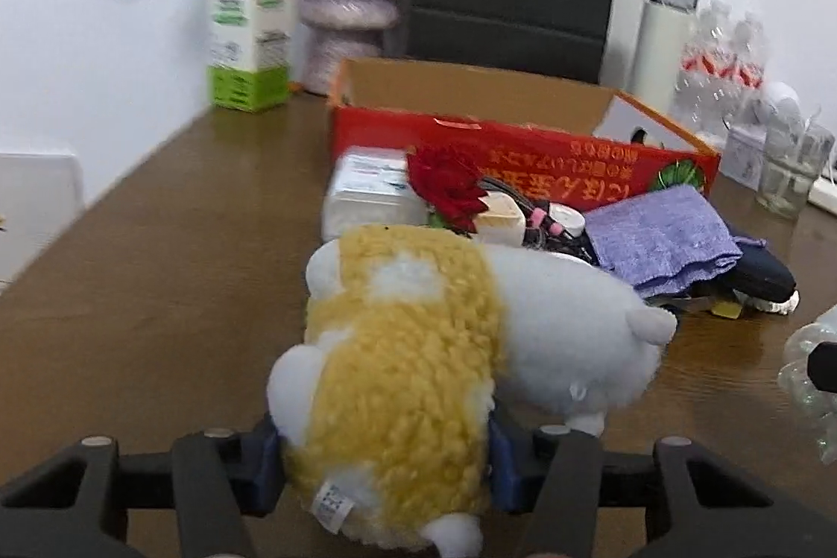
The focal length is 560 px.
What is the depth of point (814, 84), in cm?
70.4
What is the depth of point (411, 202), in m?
0.33
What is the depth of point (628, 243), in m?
0.34
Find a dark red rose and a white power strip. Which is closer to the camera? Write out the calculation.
Dark red rose: pixel (442, 176), depth ≈ 31.7 cm
White power strip: pixel (835, 200), depth ≈ 54.6 cm
Comparison: 31.7 < 54.6
Closer to the camera: dark red rose
